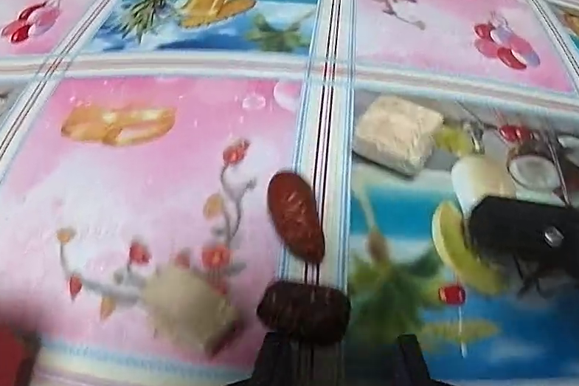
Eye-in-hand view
How long is the dark wrinkled date at (315,314) in actual size?
roughly 1.0 in
Depth of the dark wrinkled date at (315,314) from the viewer?
roughly 4.9 in
How wide do my fingers need to spread to hold the dark wrinkled date at (315,314)?
roughly 0.6 in
